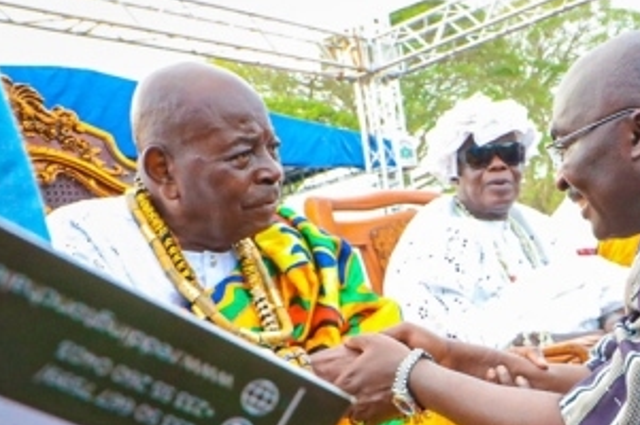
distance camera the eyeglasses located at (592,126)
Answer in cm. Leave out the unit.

229.4

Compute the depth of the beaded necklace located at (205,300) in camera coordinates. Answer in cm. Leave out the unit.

273.8

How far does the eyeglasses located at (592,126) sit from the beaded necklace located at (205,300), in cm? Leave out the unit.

82.0

